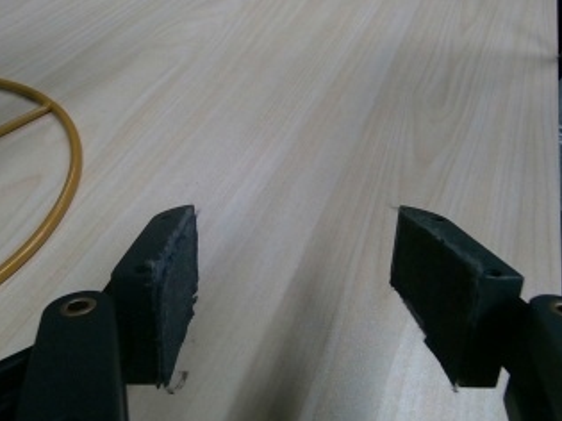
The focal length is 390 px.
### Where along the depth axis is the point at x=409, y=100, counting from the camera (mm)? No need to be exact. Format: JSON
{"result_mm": 242}

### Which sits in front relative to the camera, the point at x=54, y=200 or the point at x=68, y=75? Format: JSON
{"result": "point at x=54, y=200"}

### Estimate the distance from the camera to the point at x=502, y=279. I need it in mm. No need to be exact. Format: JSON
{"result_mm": 71}

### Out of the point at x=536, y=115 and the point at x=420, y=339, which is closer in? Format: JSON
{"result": "point at x=420, y=339"}

